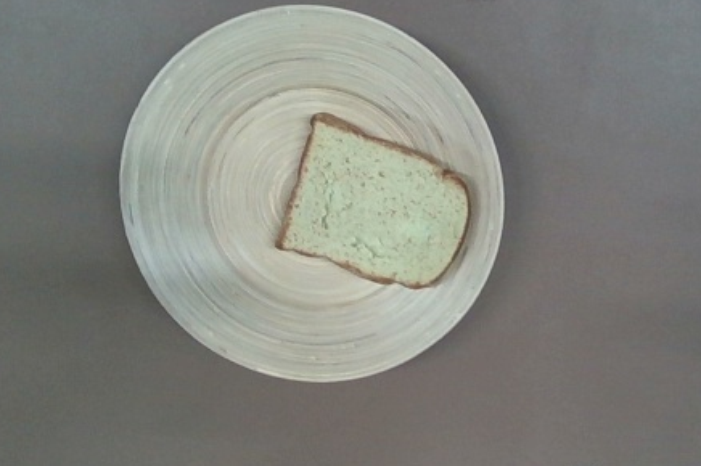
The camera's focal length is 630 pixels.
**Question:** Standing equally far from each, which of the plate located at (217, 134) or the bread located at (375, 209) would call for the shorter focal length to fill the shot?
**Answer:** the plate

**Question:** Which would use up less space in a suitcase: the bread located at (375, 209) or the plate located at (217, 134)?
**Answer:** the bread

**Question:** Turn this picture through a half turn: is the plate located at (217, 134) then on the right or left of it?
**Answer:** right

